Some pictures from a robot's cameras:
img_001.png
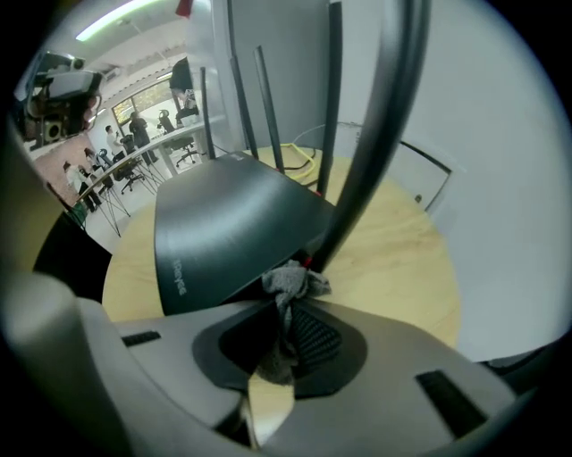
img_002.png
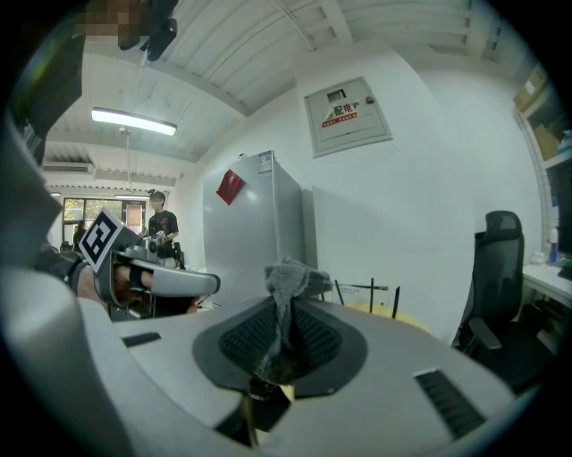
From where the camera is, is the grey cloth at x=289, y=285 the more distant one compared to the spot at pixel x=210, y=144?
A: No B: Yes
A

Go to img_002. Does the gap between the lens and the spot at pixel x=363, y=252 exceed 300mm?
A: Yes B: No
A

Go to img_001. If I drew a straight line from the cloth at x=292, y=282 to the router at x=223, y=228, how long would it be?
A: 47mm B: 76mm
B

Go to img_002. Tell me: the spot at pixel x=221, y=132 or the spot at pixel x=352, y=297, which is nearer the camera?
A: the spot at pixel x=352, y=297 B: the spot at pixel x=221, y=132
A

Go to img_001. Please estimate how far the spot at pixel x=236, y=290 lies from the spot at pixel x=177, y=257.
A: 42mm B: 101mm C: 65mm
C

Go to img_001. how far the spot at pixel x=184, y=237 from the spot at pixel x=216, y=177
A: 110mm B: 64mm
A

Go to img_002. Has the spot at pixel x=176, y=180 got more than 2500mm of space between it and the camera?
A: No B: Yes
B

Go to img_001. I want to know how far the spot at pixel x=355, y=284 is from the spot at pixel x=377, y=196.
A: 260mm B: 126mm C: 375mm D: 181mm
D

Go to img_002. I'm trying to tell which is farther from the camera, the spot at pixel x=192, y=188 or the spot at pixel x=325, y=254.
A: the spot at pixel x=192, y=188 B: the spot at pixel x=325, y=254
A

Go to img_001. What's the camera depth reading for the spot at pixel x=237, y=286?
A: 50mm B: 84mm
B

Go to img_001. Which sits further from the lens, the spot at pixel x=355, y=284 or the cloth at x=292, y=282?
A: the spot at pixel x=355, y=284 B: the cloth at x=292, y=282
A

